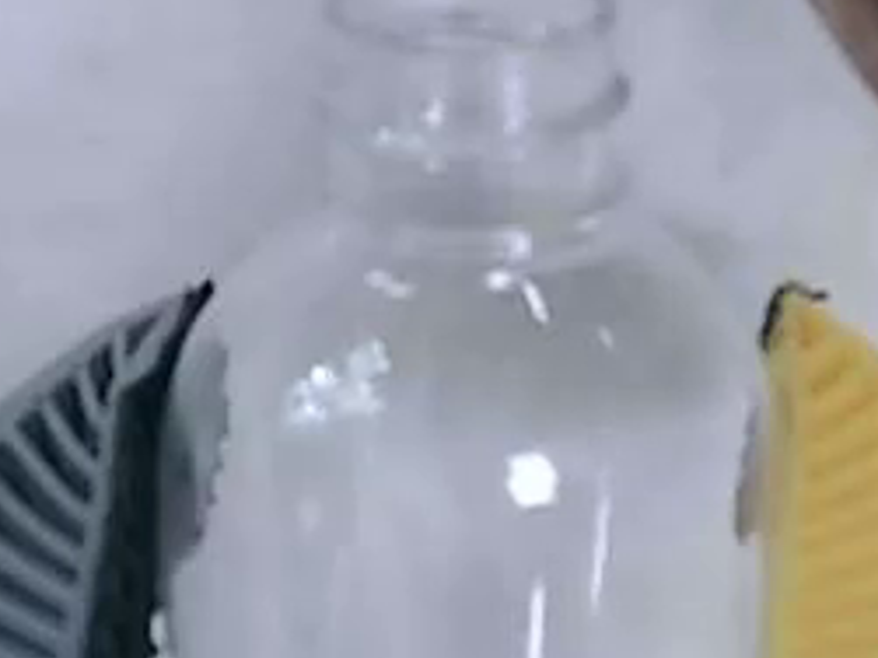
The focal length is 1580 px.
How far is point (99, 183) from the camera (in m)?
0.130
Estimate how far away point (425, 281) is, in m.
0.125
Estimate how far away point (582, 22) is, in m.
0.131
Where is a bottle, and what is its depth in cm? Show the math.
Location: (466, 586)
Opposite edges: (166, 451), (757, 451)
Apparent size = 757 - 166 = 591 px
Real size ≈ 4.8 cm
Distance = focal length * real size / apparent size = 1580 * 4.8 / 591 = 12.8 cm
